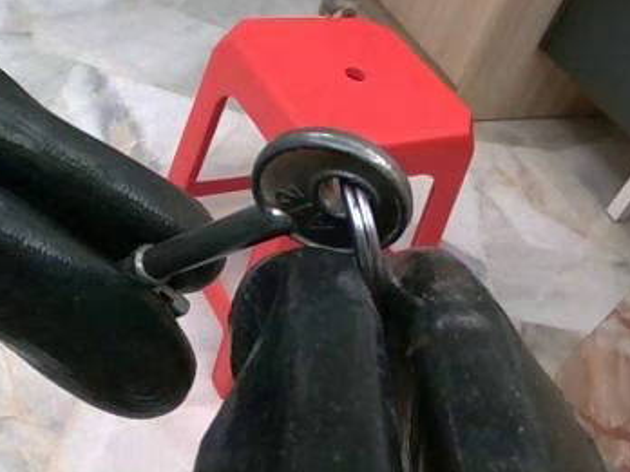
What's the camera's distance to the spot at pixel <386, 38>?
1: 39.3 in 2: 22.4 in
1: 39.3 in
What's the camera's distance to the keys at <328, 188>?
1: 7.0 in 2: 3.6 in 3: 13.7 in 4: 1.8 in
2: 3.6 in
What's the camera's distance to the spot at pixel <303, 176>?
1: 3.6 in 2: 6.6 in 3: 12.3 in
1: 3.6 in
What's the camera's distance to the spot at pixel <346, 214>?
1: 3.6 in 2: 2.2 in 3: 5.7 in 4: 1.4 in
1: 3.6 in
What's the camera's distance to the spot at pixel <261, 107>?
1: 12.0 in 2: 33.4 in 3: 7.2 in 4: 20.0 in
2: 33.4 in
What's the camera's distance to the spot at pixel <424, 102>?
1: 23.4 in 2: 35.7 in
2: 35.7 in
What depth does the camera see the spot at pixel <457, 371> at?
1: 2.7 in 2: 1.6 in
1: 2.7 in
